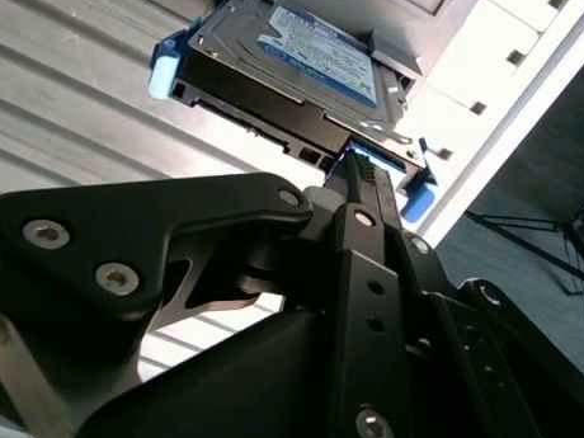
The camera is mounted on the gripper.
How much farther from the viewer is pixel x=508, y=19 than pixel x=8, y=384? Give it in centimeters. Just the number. 22.5
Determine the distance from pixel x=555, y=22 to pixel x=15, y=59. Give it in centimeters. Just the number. 35.2
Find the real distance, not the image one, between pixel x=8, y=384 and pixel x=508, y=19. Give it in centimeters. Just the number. 32.4
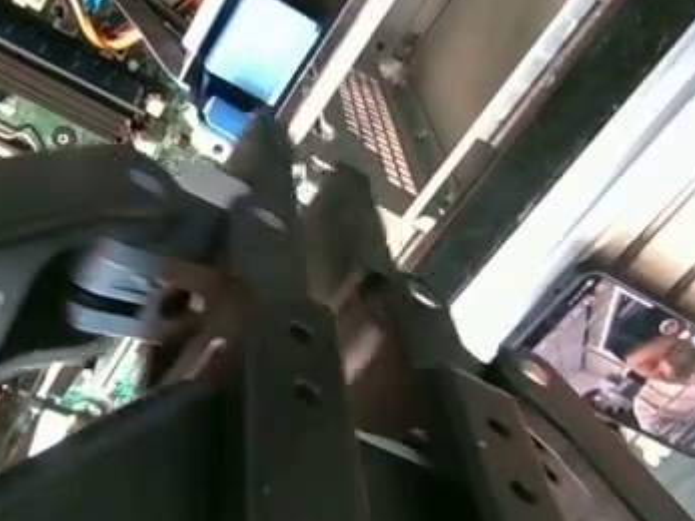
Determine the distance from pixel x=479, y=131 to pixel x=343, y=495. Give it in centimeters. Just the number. 16.0
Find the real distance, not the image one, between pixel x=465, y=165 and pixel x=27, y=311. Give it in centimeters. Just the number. 15.0
